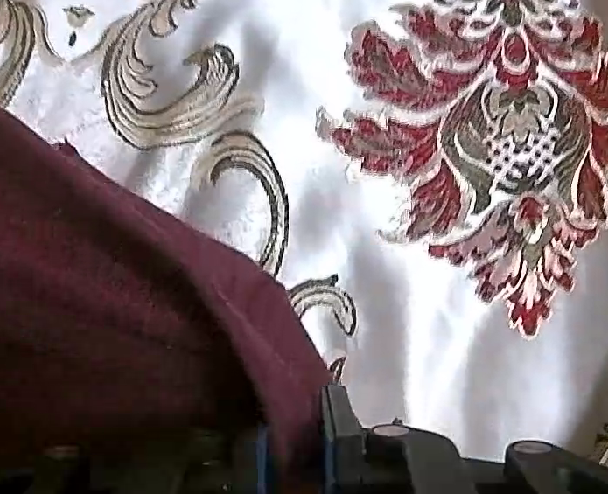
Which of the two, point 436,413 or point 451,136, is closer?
point 436,413

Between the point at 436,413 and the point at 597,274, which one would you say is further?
the point at 597,274

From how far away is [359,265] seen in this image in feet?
0.765

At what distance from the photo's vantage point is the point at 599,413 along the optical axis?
0.239 m

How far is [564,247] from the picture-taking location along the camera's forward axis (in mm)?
262

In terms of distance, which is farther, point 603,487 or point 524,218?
point 524,218

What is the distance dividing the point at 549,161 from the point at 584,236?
3.7 centimetres

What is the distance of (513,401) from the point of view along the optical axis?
9.10 inches

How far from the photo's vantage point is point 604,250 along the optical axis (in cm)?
27.2

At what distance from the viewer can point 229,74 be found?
251 mm

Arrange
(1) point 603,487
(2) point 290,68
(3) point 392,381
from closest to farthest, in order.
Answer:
(1) point 603,487, (3) point 392,381, (2) point 290,68

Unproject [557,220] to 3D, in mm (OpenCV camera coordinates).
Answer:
(107, -11, 260)

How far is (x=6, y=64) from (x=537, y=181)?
0.734 feet

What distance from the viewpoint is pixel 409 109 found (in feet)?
0.837

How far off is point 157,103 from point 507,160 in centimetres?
14.5

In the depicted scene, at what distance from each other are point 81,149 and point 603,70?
241mm

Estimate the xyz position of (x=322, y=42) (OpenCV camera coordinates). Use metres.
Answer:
(0.008, -0.084, 0.259)

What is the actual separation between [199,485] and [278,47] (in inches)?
8.15

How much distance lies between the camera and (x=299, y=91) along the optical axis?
0.813 feet

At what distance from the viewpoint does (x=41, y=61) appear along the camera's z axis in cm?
24.3

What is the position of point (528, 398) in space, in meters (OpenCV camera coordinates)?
(0.086, 0.058, 0.234)

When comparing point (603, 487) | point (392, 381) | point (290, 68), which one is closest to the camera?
point (603, 487)
